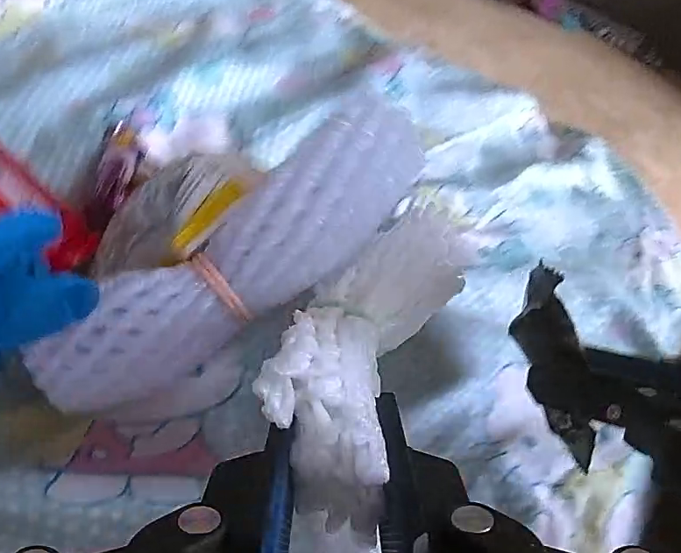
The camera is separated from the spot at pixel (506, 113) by 0.45 m.
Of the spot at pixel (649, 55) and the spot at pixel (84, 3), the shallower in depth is the spot at pixel (84, 3).
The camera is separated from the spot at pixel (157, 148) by 0.29 m.
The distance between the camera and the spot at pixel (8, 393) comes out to 0.17 m.
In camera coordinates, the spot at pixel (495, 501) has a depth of 0.20 m.
